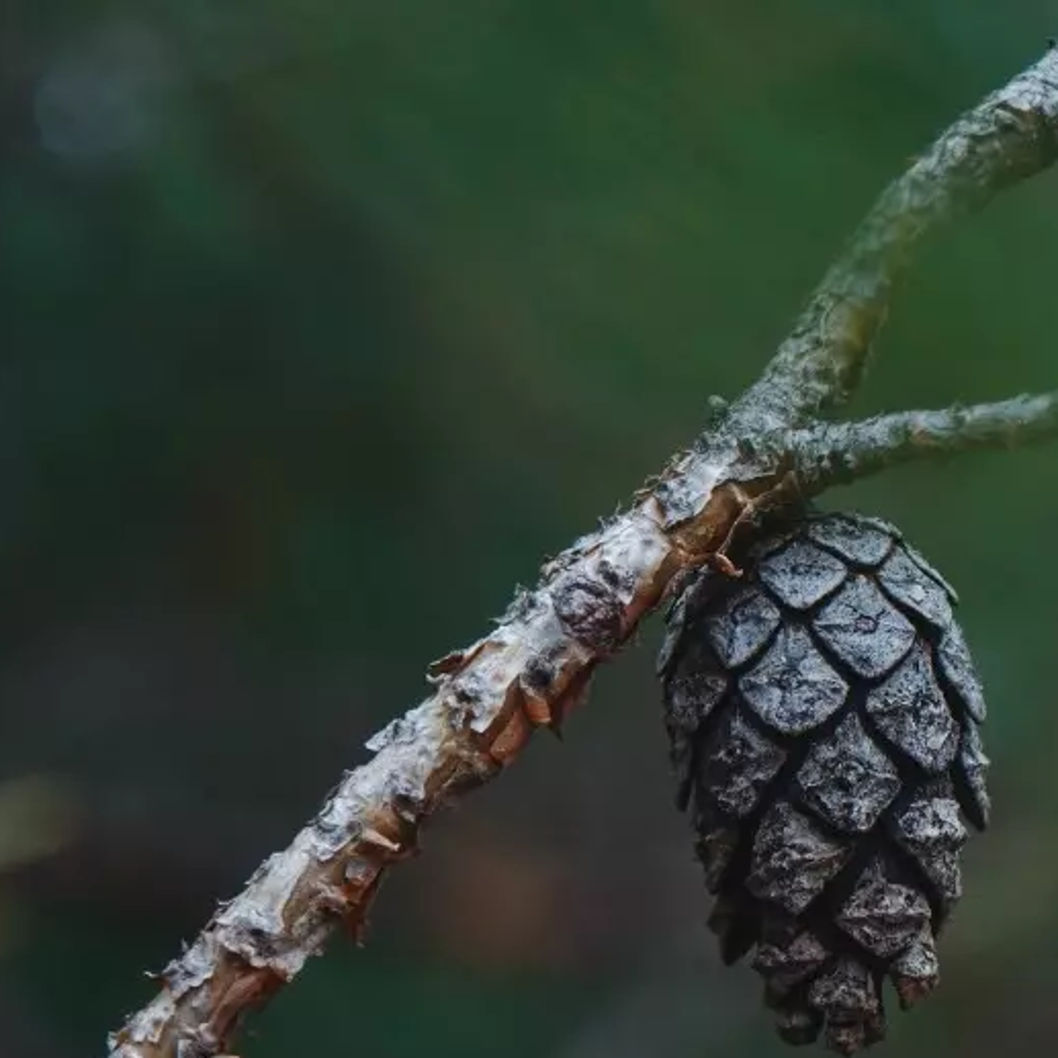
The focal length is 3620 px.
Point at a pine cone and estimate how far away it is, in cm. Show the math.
Pixel: (829, 768)
Opposite edges: (811, 516), (842, 1050)
Span in pixels = √((842 - 811)² + (1050 - 516)²) = 535 px
True span ≈ 4.1 cm
Distance = focal length × true span / span in pixels = 3620 × 4.1 / 535 = 27.7 cm
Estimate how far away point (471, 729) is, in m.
0.265
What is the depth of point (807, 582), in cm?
27.7
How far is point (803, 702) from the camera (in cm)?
27.4
